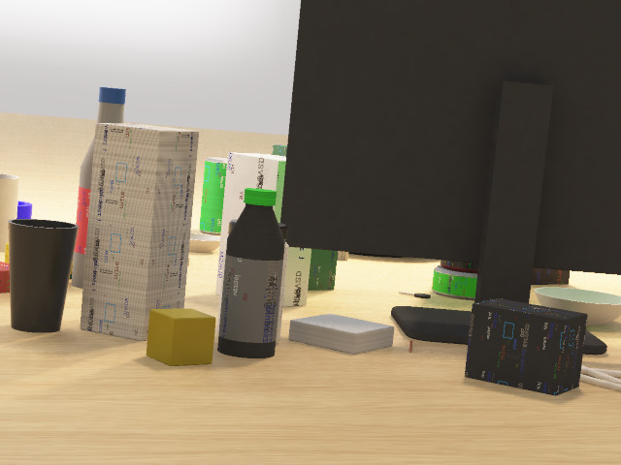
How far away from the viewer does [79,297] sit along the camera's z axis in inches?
60.34

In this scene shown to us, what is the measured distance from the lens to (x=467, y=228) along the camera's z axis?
60.51 inches

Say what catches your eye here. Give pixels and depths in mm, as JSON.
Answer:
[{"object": "box", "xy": [341, 333], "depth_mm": 1365}, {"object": "cube", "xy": [180, 336], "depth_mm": 1226}]

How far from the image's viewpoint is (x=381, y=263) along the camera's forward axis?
2.077 meters

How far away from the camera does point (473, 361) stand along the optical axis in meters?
1.294

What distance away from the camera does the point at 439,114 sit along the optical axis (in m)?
1.520

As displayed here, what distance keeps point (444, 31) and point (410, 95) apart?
0.078m

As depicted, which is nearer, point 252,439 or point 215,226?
point 252,439

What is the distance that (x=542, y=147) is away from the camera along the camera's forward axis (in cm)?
150.5

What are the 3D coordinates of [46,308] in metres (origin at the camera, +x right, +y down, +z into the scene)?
(-0.250, 0.072, 1.315)

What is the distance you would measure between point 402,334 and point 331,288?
0.929ft

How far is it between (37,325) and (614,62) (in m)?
0.685

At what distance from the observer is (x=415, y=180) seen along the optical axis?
1527mm

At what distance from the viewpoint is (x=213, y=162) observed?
2.228 meters

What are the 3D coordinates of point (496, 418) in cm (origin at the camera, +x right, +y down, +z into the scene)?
(15.3, 15.3, 114.6)

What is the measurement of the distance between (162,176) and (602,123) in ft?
1.687

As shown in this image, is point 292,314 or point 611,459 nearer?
point 611,459

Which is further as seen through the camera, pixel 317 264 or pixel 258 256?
pixel 317 264
